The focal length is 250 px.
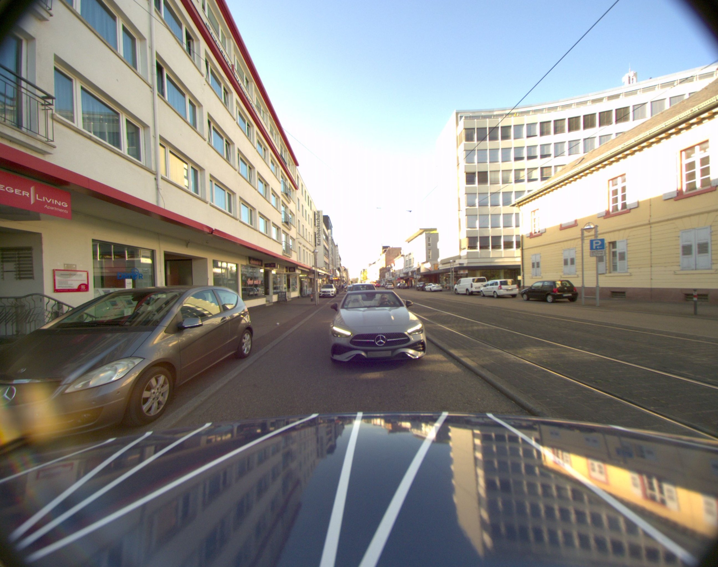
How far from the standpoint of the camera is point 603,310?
12.5 meters

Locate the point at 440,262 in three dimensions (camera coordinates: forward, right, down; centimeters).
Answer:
(4858, 1545, -465)

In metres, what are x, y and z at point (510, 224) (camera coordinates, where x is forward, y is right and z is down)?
(36.99, 21.99, -9.00)

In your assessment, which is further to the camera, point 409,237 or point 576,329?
point 409,237

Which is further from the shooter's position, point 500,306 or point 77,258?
point 500,306

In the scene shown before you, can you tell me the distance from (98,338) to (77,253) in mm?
4736

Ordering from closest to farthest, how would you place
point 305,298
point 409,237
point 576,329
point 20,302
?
point 20,302 → point 576,329 → point 305,298 → point 409,237

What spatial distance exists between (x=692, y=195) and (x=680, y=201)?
1.70 ft

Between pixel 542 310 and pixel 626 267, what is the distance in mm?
7057

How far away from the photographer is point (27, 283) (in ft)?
17.0

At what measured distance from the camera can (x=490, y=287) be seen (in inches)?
911

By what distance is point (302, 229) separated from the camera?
3268cm

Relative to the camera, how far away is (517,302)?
18126mm

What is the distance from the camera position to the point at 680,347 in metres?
5.57

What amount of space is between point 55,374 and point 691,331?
13815 millimetres

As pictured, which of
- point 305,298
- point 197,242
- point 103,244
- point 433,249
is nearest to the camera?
point 103,244

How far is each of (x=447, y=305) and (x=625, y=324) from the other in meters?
8.19

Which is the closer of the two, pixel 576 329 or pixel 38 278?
pixel 38 278

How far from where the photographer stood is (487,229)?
122 feet

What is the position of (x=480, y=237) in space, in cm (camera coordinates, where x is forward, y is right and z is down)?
(3732, 1773, -725)

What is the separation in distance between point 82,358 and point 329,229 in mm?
68541

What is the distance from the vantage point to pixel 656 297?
1381 centimetres

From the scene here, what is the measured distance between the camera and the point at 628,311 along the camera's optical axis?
39.1ft
